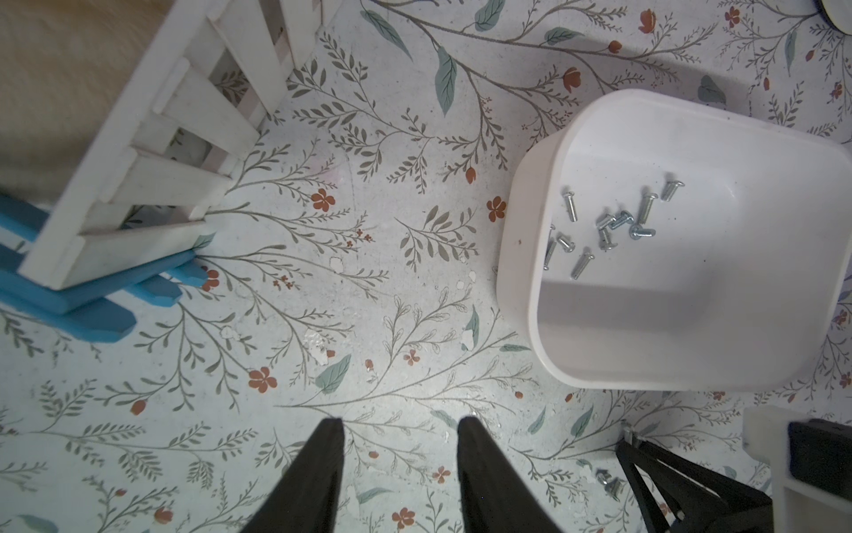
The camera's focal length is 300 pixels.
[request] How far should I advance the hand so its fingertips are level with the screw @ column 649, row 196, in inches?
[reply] About 6.8 in, forward only.
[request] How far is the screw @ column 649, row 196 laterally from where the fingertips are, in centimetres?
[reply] Probably 19.3 cm right.
